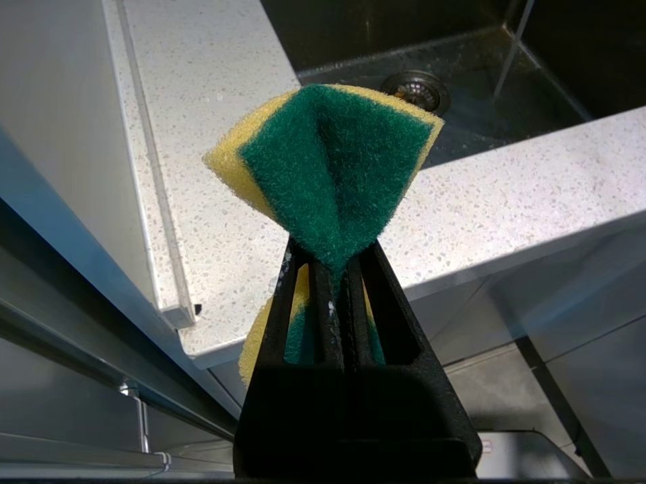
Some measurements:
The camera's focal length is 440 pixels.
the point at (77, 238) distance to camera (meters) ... 0.187
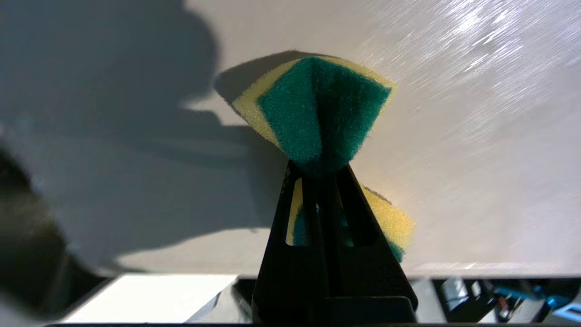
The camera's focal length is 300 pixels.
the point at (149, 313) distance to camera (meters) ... 0.325
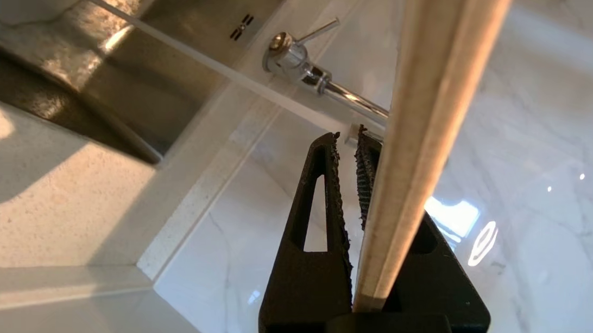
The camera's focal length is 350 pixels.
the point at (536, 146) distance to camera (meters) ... 0.526
